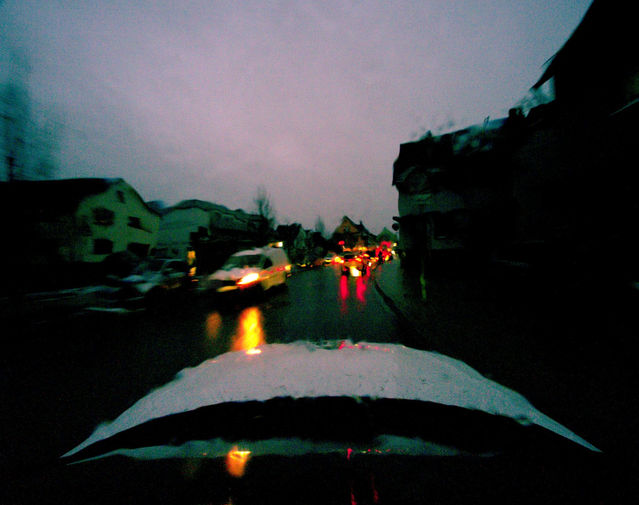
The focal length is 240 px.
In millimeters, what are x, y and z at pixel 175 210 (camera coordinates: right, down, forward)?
(-23416, -6270, 37646)

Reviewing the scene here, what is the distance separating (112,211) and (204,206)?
14.6 meters

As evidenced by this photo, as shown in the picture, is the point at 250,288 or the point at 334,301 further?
the point at 250,288

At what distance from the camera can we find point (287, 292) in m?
9.37

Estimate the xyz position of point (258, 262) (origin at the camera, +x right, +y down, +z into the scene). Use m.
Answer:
(-2.51, 0.44, 9.19)

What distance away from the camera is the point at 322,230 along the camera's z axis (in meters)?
33.1

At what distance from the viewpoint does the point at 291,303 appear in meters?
7.27

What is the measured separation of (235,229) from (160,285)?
3646 cm

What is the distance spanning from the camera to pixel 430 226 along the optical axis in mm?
16649

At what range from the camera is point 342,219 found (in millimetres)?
76009

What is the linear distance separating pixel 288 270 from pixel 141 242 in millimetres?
24523

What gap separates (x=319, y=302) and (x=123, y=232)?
1077 inches

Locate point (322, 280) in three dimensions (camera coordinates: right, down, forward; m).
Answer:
(-0.09, 1.61, 13.19)

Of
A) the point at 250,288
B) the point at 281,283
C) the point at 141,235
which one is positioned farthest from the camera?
the point at 141,235

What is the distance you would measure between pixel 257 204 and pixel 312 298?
13307 millimetres

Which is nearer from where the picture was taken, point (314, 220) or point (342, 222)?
point (314, 220)

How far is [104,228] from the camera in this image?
2293 centimetres

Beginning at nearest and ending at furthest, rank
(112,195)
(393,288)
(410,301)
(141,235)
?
(410,301) < (393,288) < (112,195) < (141,235)

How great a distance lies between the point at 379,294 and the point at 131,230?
28902 mm

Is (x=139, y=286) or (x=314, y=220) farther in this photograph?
(x=314, y=220)

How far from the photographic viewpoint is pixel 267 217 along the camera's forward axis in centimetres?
1885

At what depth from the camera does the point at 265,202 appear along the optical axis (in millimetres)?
19378

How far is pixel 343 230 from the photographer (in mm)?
76126
